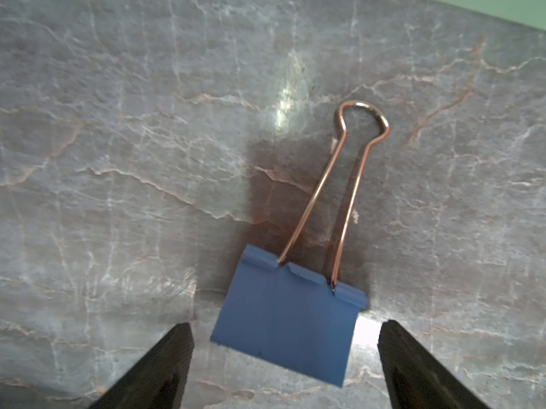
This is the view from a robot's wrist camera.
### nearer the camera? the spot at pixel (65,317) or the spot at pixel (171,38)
the spot at pixel (171,38)

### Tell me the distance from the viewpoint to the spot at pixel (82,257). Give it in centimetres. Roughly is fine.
10 centimetres

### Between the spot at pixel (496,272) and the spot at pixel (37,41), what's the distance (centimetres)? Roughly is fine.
21 centimetres

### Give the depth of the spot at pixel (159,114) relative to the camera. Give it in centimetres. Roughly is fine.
9 centimetres

